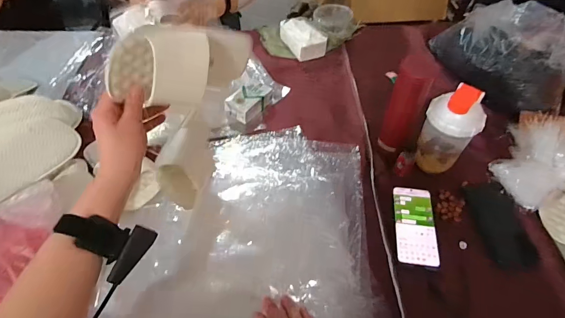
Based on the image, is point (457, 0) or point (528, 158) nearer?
point (528, 158)

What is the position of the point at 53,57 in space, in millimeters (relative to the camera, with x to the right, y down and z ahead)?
(-699, -309, 1030)

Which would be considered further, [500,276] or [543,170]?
[543,170]

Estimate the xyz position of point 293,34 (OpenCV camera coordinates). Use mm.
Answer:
(33, -363, 984)

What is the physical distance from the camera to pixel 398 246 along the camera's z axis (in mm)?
617

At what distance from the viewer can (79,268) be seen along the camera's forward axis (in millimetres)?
353

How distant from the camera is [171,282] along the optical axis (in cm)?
55.7

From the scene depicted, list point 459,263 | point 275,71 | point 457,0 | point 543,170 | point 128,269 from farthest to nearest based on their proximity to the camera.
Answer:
point 457,0, point 275,71, point 543,170, point 459,263, point 128,269

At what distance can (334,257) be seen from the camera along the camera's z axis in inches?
22.63

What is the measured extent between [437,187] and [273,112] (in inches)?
16.32

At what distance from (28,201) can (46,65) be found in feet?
2.314

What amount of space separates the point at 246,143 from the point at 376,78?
0.421m

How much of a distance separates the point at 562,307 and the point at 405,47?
2.473 feet

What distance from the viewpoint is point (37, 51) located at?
1044 mm

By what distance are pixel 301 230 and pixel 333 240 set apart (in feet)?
0.189

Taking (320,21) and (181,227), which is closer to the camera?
(181,227)

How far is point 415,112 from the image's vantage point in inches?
25.91

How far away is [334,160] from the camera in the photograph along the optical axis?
73.7 cm

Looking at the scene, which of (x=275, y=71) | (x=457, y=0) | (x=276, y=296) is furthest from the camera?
(x=457, y=0)

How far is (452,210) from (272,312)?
405 mm

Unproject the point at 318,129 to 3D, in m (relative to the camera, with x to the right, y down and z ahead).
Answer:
(0.088, -0.071, 0.821)

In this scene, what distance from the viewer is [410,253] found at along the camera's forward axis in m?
0.608

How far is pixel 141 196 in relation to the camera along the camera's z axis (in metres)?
0.668
